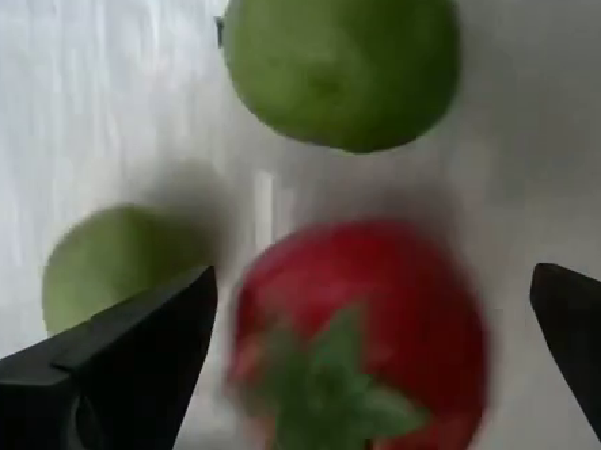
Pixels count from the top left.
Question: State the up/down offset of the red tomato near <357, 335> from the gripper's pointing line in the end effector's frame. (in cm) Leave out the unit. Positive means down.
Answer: 0.3

